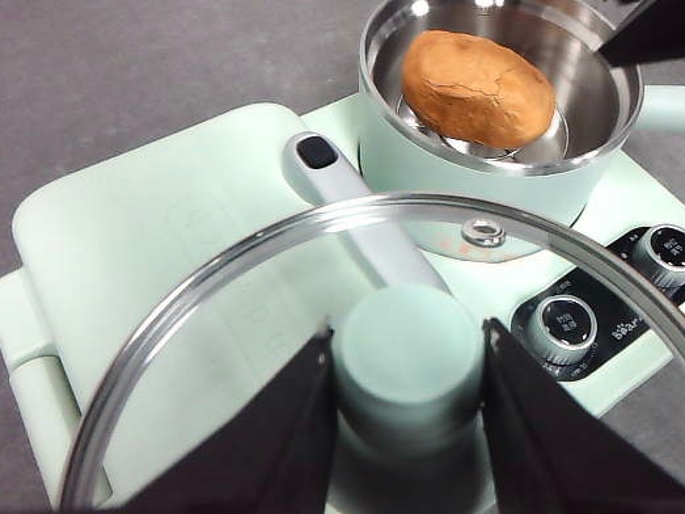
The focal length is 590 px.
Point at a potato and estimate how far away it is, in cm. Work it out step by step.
Pixel: (478, 87)
Opposite edges: (401, 74), (556, 109)
Span in the image = √((556 - 401)² + (109 - 74)²) = 159 px
Real span ≈ 9.3 cm
Depth = focal length · real span / span in the image = 590 · 9.3 / 159 = 34.5 cm
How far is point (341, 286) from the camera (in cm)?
29.9
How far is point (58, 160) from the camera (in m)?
0.438
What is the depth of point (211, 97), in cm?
48.3
